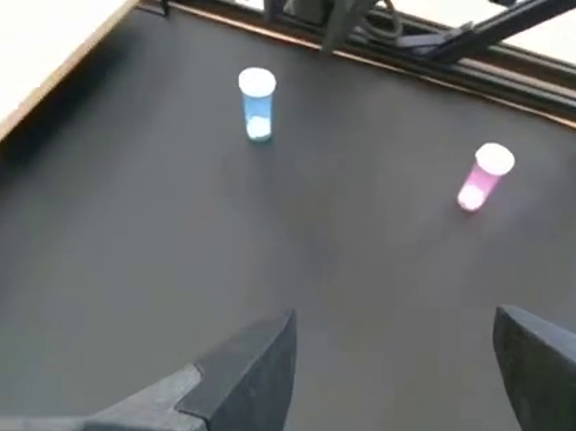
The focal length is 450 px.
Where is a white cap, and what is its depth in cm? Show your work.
Pixel: (256, 76)
Edges: (239, 82), (275, 82)
Size in pixels = 275 − 239 = 36 px
Real size ≈ 2.9 cm
Depth = focal length × real size ÷ size in pixels = 450 × 2.9 ÷ 36 = 36.2 cm
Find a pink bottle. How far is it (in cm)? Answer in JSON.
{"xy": [495, 159], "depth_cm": 35.9}
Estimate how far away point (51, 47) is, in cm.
37.1
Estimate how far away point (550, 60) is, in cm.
50.6
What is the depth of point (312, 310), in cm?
33.8
